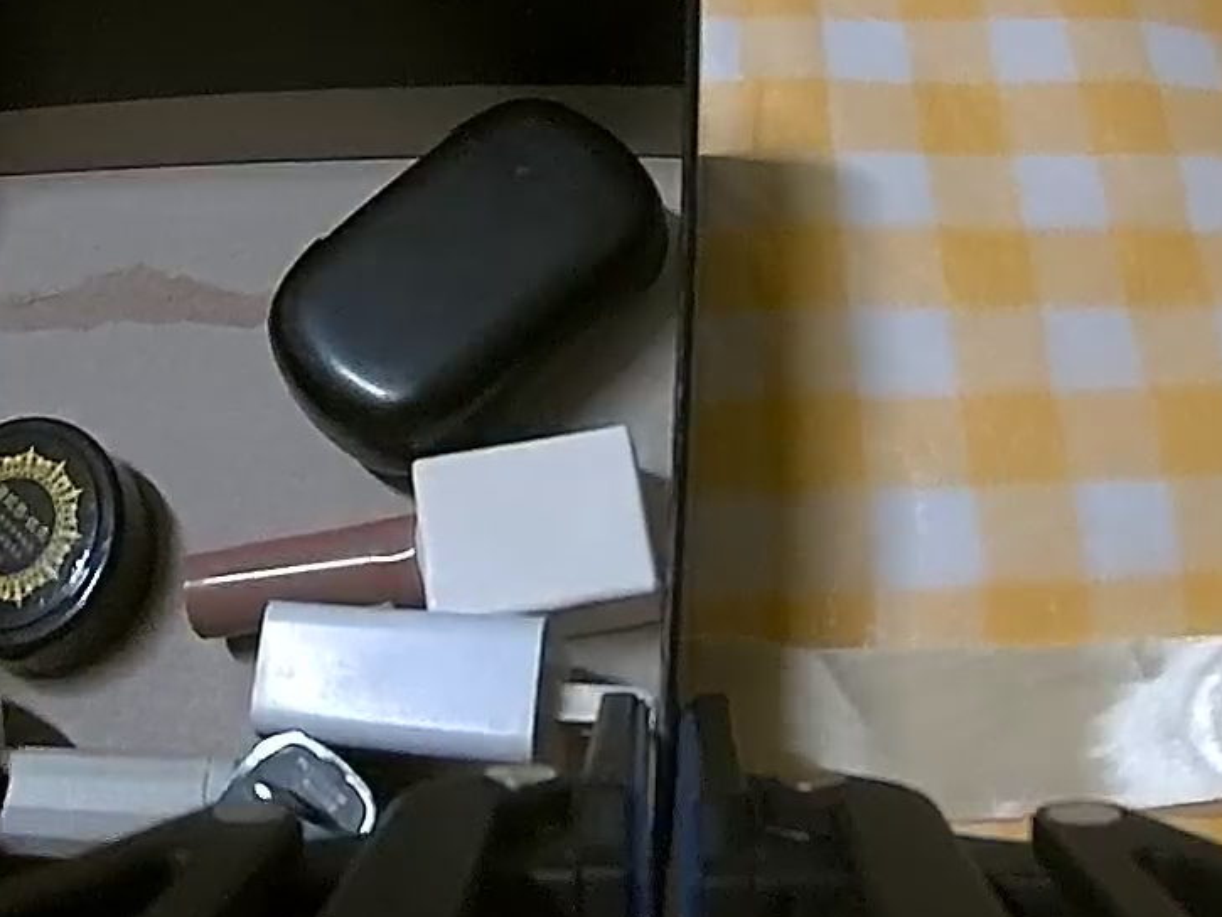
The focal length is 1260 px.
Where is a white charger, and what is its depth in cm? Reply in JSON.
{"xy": [403, 680], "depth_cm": 18.6}
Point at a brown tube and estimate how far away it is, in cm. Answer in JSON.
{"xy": [294, 557], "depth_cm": 21.6}
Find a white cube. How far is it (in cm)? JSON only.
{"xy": [531, 520], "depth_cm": 21.2}
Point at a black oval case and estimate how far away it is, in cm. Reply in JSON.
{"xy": [467, 292], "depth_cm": 22.2}
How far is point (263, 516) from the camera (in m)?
0.24
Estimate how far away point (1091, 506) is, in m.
0.23
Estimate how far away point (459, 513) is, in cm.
21.3
